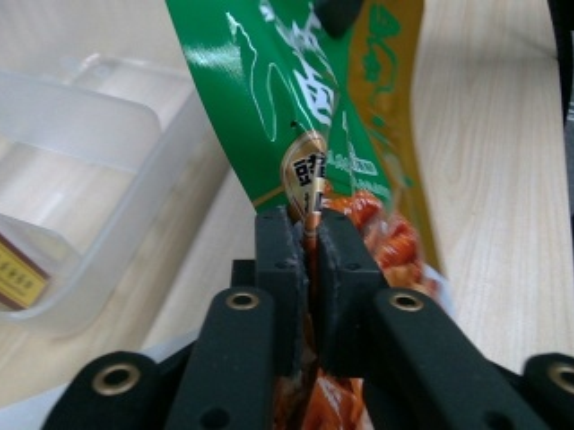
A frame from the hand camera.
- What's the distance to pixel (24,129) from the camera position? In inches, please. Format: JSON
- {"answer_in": 9.8}
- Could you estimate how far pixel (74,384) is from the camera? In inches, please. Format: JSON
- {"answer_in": 2.1}
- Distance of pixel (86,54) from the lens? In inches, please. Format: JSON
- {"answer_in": 12.6}
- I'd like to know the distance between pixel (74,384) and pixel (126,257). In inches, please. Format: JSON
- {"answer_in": 6.2}
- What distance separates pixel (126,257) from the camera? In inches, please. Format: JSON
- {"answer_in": 7.9}
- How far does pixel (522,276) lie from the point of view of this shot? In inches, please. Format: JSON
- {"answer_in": 8.7}
